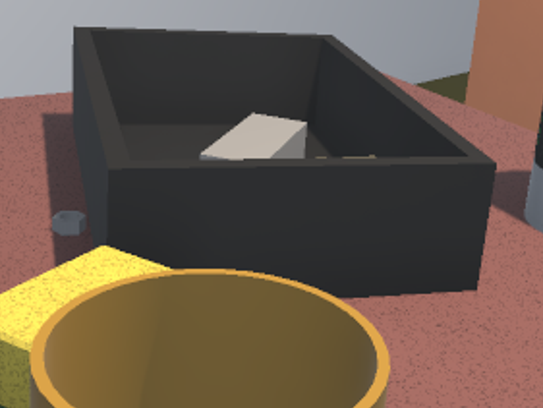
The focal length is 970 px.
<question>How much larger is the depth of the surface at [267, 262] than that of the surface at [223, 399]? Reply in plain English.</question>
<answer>The depth of the surface at [267, 262] exceeds that of the surface at [223, 399] by 20.1cm.</answer>
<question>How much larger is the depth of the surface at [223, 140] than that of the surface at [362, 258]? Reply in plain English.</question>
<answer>The depth of the surface at [223, 140] exceeds that of the surface at [362, 258] by 13.1cm.</answer>
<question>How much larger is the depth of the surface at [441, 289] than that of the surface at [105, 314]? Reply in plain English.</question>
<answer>The depth of the surface at [441, 289] exceeds that of the surface at [105, 314] by 26.0cm.</answer>
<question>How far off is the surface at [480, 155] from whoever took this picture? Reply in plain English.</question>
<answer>Along the camera's viewing axis, the surface at [480, 155] is 51.4cm out.</answer>
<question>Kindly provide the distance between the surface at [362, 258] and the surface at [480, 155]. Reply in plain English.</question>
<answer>The surface at [362, 258] and the surface at [480, 155] sit about 8.5cm from each other.</answer>
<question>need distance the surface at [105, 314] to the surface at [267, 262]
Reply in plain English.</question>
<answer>The distance separating the surface at [105, 314] and the surface at [267, 262] is roughly 23.1cm.</answer>
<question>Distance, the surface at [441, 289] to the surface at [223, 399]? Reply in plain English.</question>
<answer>Straight-line distance, the surface at [441, 289] to the surface at [223, 399]: 25.7cm.</answer>
